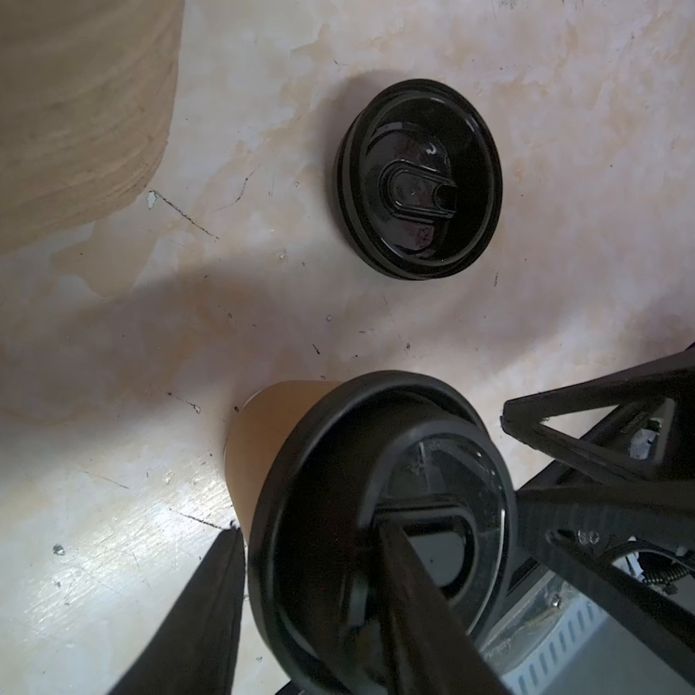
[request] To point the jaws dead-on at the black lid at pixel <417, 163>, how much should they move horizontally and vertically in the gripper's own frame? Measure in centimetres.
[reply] Translate 6 centimetres to the right and 7 centimetres up.
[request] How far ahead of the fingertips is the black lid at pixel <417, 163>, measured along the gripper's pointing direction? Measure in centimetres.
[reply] Looks like 17 centimetres.
